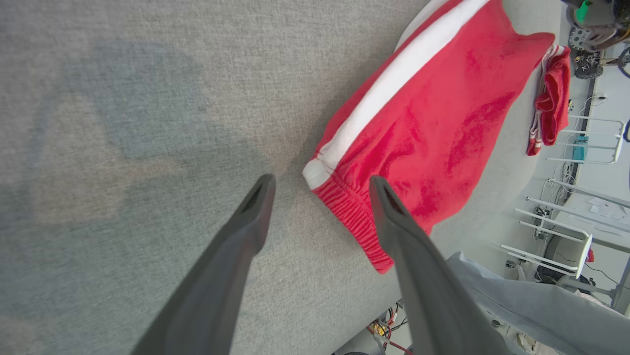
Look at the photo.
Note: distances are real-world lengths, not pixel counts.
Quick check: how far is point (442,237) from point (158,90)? I get 34.3 cm.
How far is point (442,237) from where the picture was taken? It's 31.6 cm away.
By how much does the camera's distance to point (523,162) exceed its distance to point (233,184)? Something like 33.4 cm.
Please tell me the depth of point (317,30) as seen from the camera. Its depth is about 14.4 cm.
